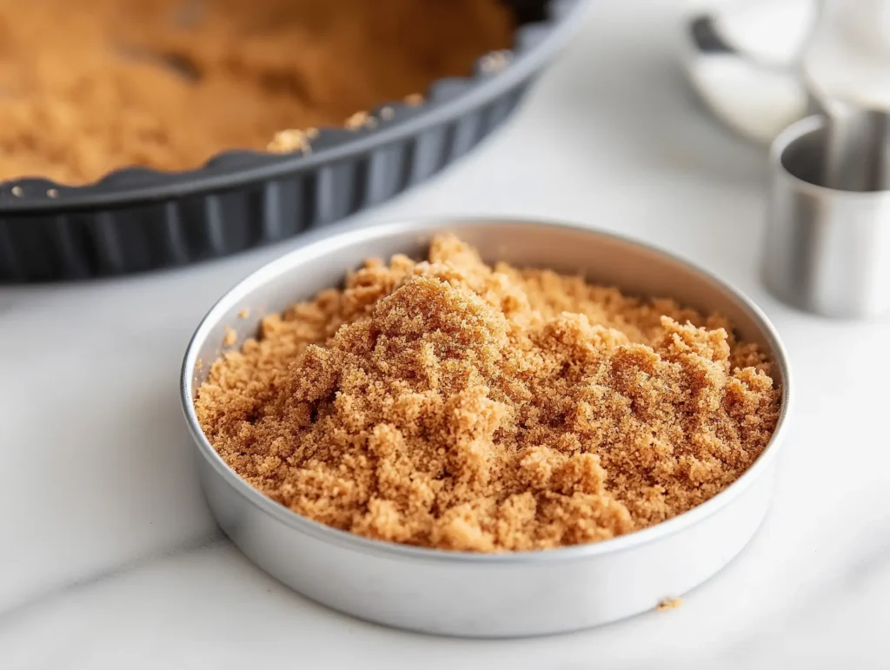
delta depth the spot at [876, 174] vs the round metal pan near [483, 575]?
Around 12.9 cm.
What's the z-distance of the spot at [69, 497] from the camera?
Around 37.7 cm.
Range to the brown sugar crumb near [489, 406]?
Around 35.1 cm.
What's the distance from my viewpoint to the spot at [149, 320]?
Around 43.6 cm.
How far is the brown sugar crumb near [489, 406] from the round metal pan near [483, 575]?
Around 4.3 cm.
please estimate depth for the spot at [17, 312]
Around 43.7 cm.
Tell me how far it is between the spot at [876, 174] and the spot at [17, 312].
Around 23.9 cm.
